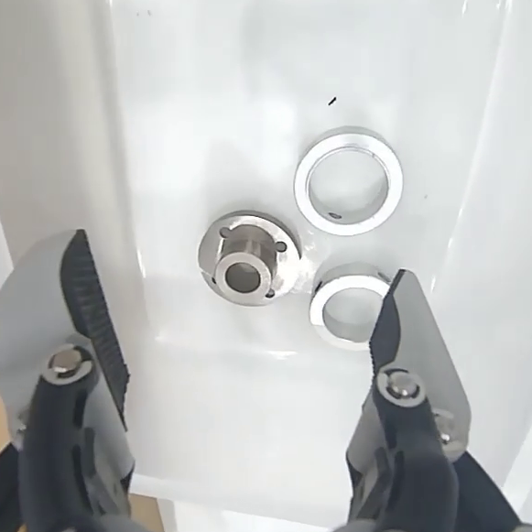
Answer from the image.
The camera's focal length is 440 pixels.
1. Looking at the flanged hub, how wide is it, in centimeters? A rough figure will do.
6cm
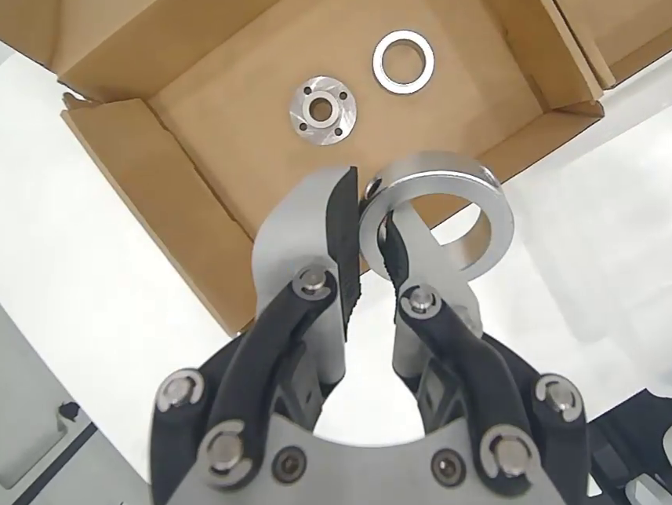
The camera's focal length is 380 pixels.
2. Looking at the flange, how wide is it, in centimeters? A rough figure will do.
6cm
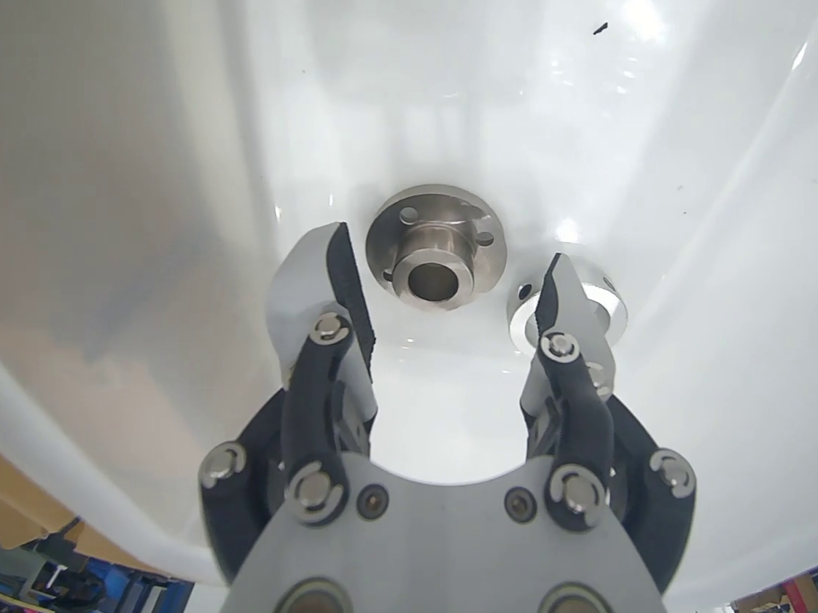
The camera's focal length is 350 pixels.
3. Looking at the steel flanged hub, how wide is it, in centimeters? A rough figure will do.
5cm
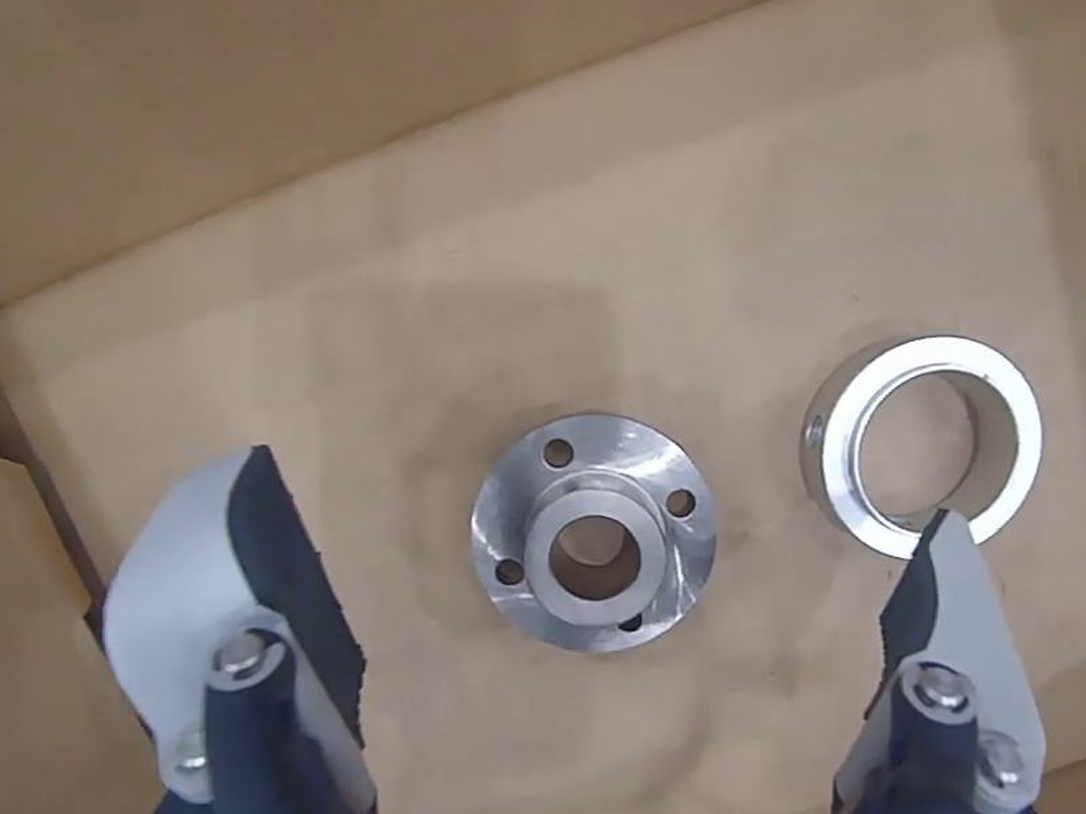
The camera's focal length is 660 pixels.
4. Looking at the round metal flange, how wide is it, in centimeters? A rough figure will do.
6cm
